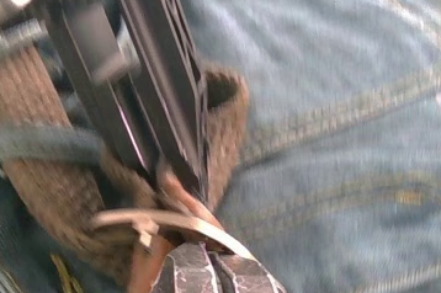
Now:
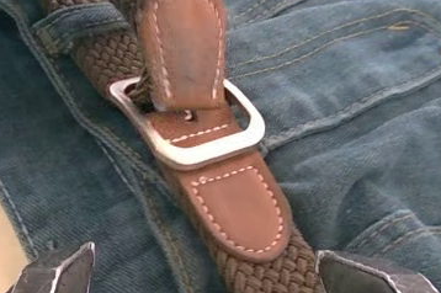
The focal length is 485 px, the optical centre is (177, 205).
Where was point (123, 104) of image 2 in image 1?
moved
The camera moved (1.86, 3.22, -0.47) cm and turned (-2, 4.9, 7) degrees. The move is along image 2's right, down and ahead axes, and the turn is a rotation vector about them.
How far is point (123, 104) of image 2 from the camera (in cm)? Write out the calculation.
Same point in image 1: it moved, so can't triangulate
Depth by eye: about 15.2 cm
